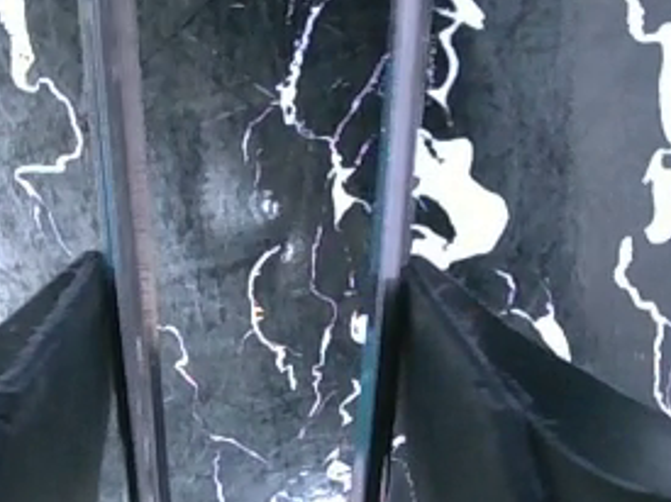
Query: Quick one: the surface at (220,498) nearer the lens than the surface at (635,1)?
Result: nope
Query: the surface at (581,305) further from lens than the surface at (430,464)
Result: yep
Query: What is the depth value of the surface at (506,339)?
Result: 10.7 cm
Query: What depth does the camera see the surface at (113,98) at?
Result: 20.5 cm
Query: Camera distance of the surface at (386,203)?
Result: 22.2 cm
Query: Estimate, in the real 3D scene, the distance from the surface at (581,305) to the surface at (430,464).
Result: 12.5 cm
